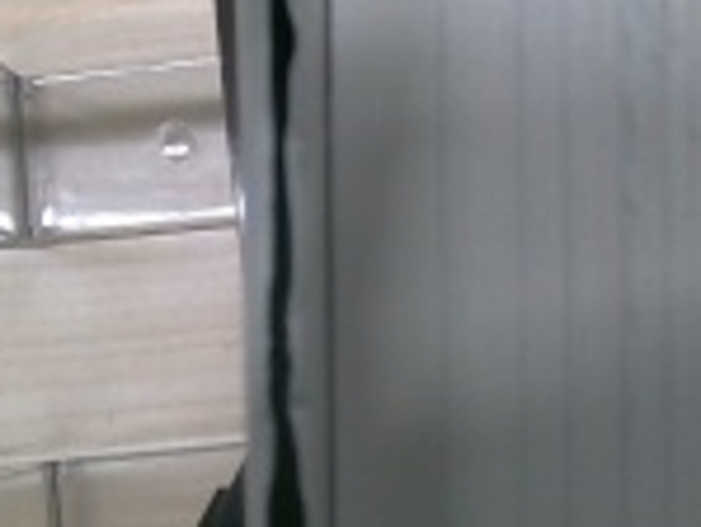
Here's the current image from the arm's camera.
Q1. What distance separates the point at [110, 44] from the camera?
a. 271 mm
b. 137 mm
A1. a

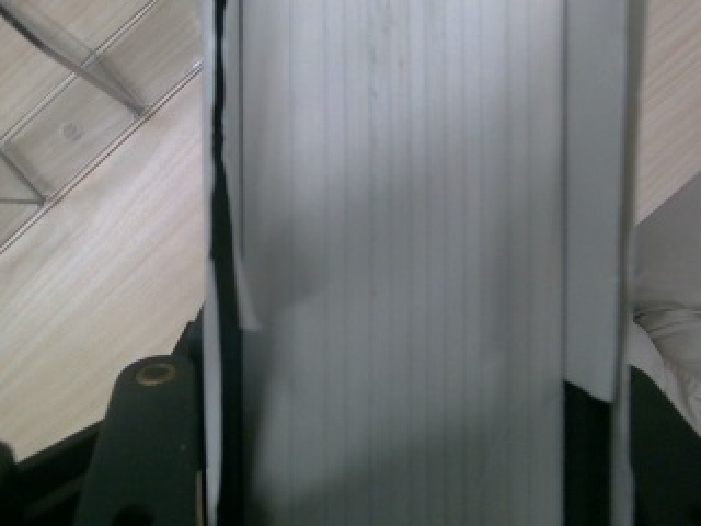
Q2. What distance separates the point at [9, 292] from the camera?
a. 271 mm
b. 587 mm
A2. a

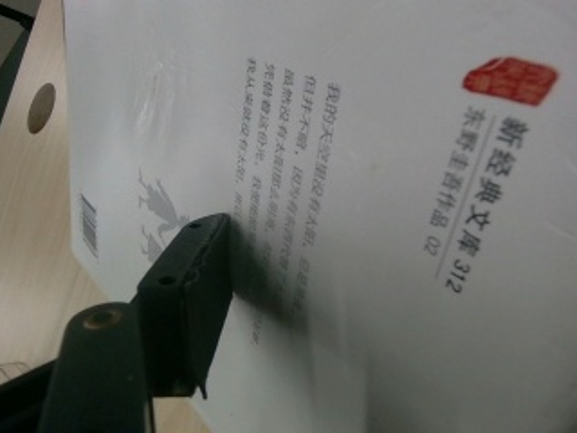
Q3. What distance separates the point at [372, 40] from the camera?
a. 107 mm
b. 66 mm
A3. b

